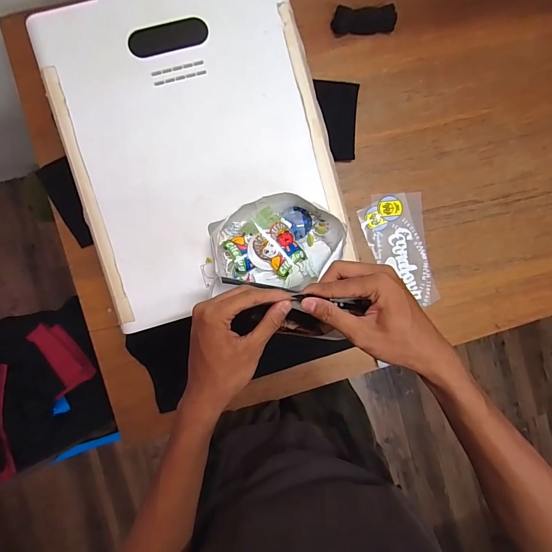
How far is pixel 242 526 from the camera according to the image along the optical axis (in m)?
0.320

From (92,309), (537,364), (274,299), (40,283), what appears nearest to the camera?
(274,299)

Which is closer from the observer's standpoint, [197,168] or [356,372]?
[197,168]

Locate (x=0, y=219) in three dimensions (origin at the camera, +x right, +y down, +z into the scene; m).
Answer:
(-1.171, -0.238, 1.400)

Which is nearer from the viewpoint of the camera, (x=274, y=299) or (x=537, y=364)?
(x=274, y=299)

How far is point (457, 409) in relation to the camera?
0.321 metres

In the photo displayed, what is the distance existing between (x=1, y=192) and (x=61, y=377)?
1054mm

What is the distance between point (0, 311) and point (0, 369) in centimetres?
90.3

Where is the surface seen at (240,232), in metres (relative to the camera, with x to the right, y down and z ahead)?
(-0.055, -0.067, 0.524)

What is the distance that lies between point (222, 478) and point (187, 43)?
63.3 cm

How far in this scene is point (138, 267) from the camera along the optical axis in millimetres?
525

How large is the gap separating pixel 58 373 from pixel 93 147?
1.901 feet

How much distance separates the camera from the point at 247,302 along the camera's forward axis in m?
0.332

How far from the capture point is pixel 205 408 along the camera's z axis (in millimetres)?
318

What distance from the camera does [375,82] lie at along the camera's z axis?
0.742 meters

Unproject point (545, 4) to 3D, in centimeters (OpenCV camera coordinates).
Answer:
(59.7, -60.3, 79.3)

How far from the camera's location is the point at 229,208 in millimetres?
542

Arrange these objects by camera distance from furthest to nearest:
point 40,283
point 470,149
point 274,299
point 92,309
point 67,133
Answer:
point 40,283, point 470,149, point 92,309, point 67,133, point 274,299

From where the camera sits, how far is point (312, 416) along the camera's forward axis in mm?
608

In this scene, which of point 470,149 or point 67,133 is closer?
point 67,133

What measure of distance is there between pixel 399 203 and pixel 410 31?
0.366 meters

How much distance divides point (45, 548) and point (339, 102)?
81.61 inches

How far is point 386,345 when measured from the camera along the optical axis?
0.318 m
